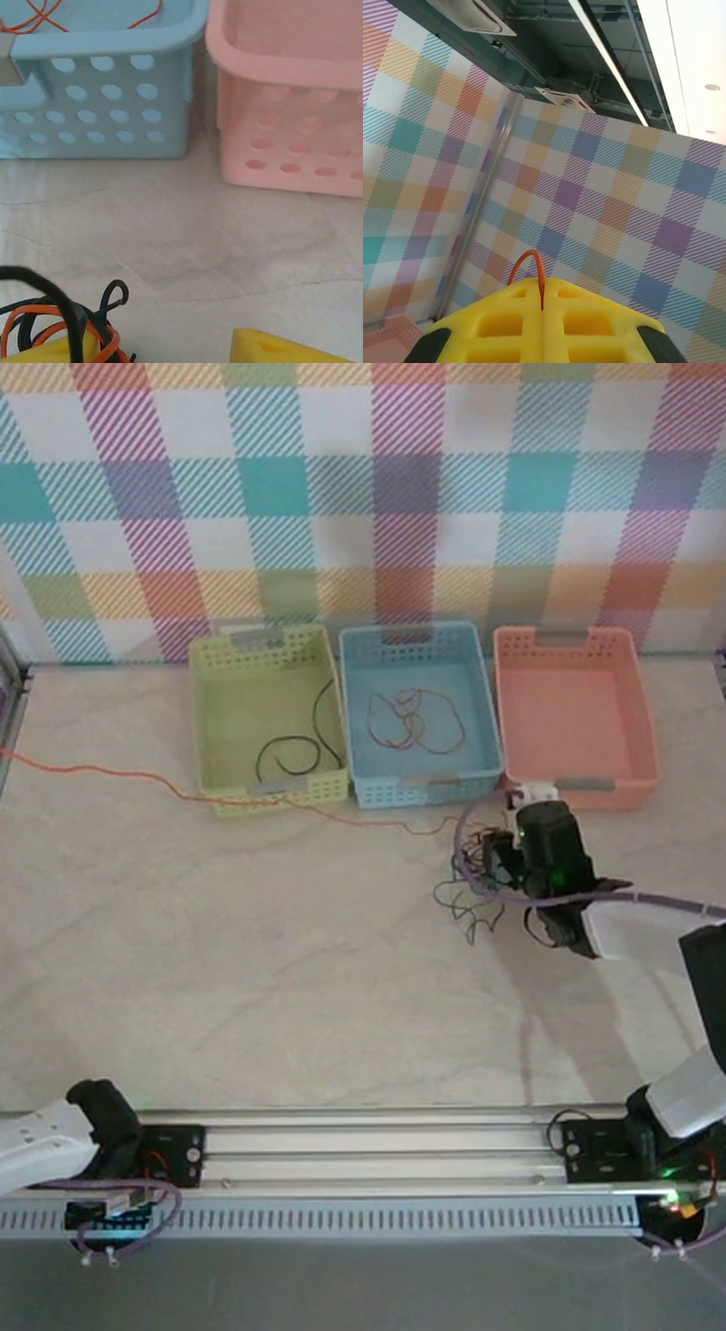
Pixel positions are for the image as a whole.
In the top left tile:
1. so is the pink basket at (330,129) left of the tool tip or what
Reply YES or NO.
NO
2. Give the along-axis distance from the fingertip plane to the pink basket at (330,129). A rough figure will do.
6 cm
